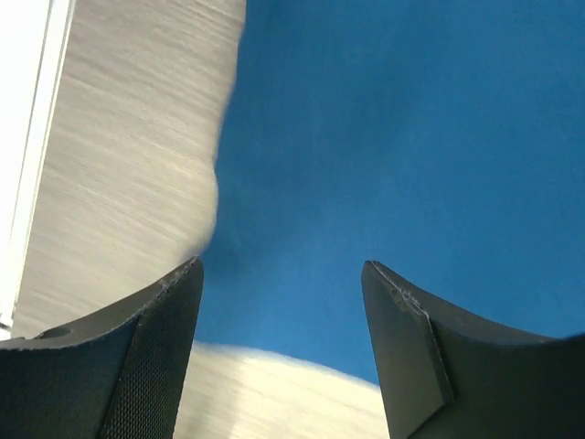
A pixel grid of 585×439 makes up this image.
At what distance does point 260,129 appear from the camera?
30.5 centimetres

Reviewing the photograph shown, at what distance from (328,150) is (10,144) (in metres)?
0.29

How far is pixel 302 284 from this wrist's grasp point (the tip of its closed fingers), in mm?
198

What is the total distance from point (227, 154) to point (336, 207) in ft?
0.35

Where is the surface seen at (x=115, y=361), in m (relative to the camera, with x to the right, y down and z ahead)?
(-0.036, 0.028, 0.072)

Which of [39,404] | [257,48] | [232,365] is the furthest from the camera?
[232,365]

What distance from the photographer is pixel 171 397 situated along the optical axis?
0.11m

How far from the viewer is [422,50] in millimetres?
275

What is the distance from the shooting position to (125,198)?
336 millimetres

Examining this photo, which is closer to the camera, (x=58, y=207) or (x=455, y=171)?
(x=455, y=171)

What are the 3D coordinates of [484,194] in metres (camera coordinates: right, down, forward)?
(0.162, -0.023, 0.302)

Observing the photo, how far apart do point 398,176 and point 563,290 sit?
0.601 feet

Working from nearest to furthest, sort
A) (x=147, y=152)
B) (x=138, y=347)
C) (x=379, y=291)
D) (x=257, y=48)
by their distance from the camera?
(x=138, y=347) → (x=379, y=291) → (x=257, y=48) → (x=147, y=152)

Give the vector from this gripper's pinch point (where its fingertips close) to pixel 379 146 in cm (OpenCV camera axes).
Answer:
(7.5, -8.0, 15.0)

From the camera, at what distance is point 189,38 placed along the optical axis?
0.29 m

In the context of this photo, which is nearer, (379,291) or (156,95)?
(379,291)

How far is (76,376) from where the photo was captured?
0.06 meters

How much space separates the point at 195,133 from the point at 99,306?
8.37 inches

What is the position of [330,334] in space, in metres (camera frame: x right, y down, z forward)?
(0.037, 0.112, 0.355)

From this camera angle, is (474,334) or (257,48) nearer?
(474,334)

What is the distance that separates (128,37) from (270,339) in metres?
0.30

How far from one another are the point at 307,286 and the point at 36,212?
0.903 ft

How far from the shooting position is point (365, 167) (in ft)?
1.00

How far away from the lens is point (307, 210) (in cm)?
32.1

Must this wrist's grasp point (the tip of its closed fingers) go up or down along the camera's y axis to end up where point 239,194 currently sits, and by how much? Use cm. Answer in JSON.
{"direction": "up", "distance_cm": 4.3}

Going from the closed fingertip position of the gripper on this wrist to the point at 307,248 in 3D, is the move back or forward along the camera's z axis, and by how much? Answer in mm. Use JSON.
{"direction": "forward", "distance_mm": 182}

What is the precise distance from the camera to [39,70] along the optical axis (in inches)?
12.14
